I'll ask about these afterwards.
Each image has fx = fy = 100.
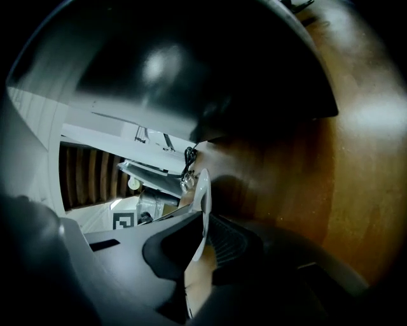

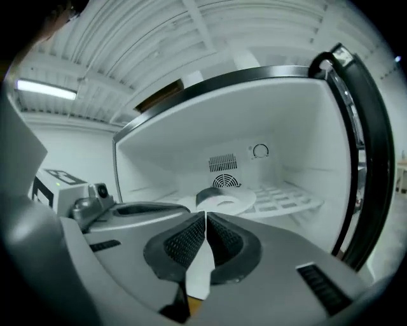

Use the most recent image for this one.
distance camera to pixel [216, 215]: 9 centimeters
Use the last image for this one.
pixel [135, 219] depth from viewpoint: 7 centimeters
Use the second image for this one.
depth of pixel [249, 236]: 5 centimeters
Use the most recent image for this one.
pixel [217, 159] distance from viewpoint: 35 centimeters
